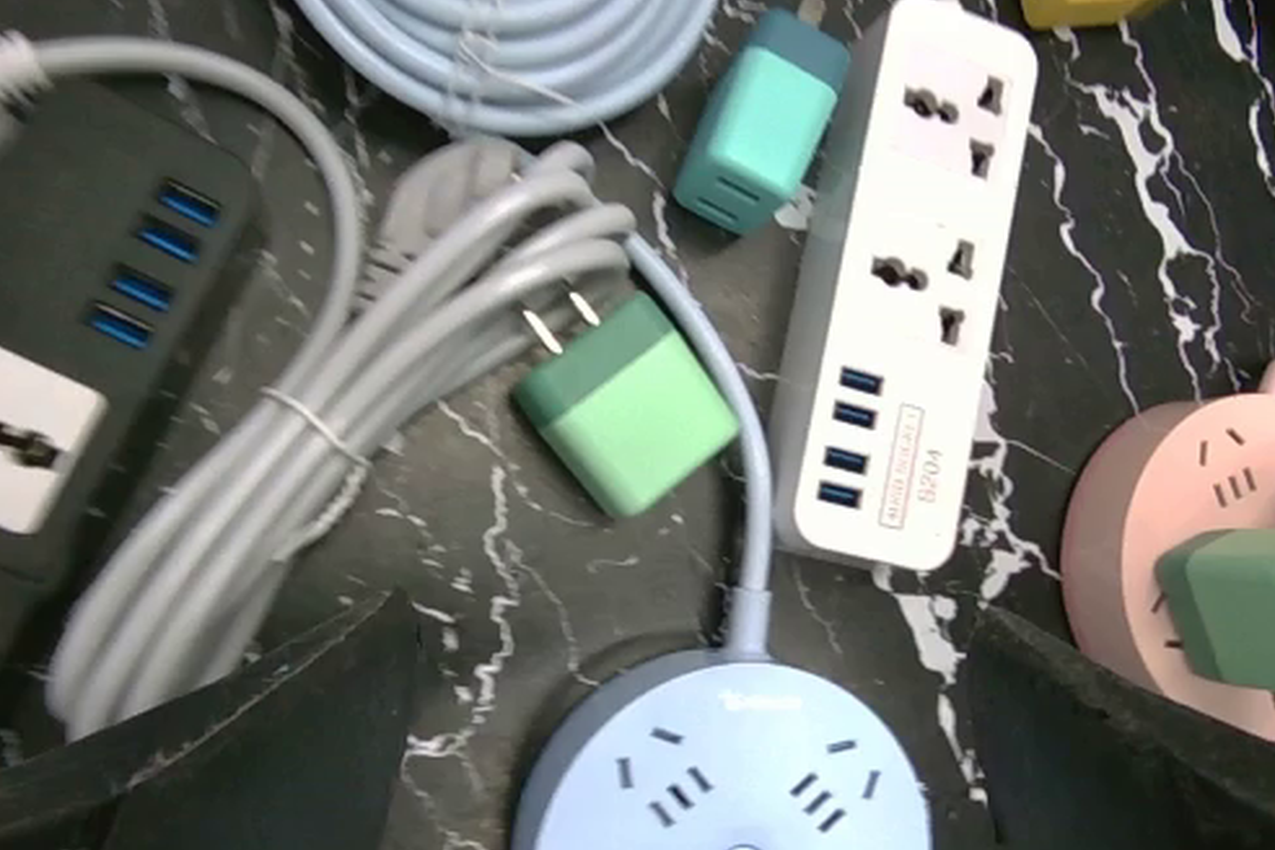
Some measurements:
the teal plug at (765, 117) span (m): 0.07
